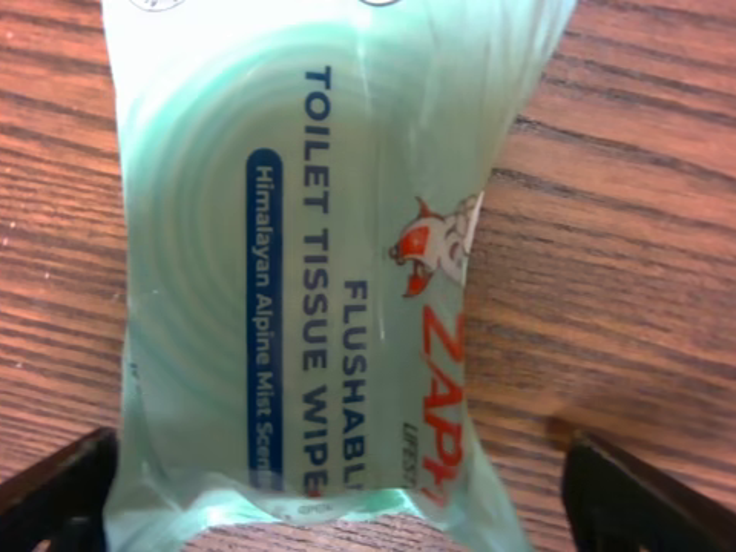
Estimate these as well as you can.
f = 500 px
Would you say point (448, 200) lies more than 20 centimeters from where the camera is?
No
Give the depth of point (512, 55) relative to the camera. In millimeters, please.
Around 87 millimeters
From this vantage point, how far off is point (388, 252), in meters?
Around 0.075 meters
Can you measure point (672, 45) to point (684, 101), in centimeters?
Around 1.0 centimeters
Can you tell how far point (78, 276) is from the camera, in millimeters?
Around 100 millimeters
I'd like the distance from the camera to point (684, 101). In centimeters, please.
Around 9.1 centimeters
